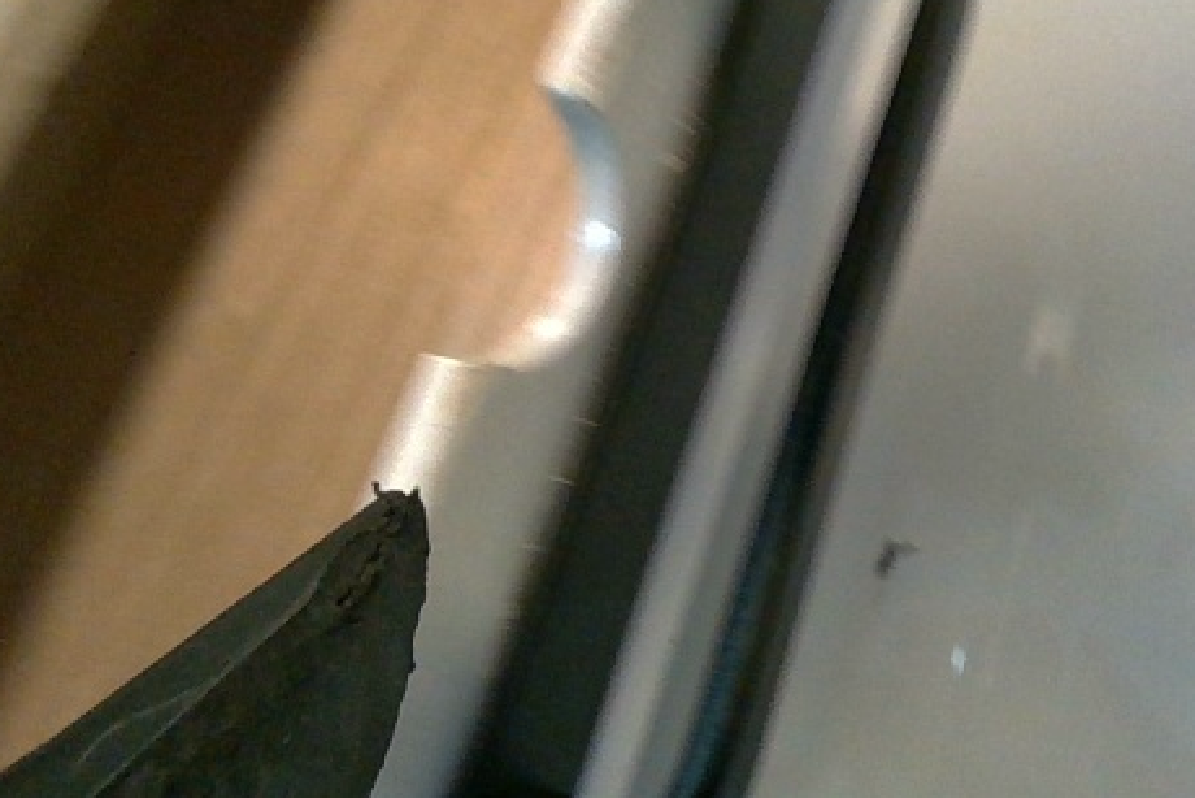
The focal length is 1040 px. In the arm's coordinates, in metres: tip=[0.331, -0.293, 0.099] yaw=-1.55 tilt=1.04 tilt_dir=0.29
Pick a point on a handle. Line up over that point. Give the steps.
Handle: at (824, 435)
Where the gripper would land: (1101, 722)
Error right in the image ~ -0.013 m
Error up in the image ~ 0.022 m
Image right, in the arm's axes = (cos(yaw), sin(yaw)) = (cos(-1.55), sin(-1.55)) = (0.021, -1.000)
Image up, in the arm's axes = (-sin(yaw), cos(yaw)) = (1.000, 0.021)
Move = error right * image right + error up * image up = -0.013 * (0.021, -1.000) + 0.022 * (1.000, 0.021) = (0.022, 0.013) m
Goal = tip + move = (0.331, -0.293) + (0.022, 0.013) = (0.353, -0.280) m
Distance to move = sqrt(0.022**2 + 0.013**2) = 0.026 m
Already lined up (within 0.02 m)? 0.026 >= 0.02, so no
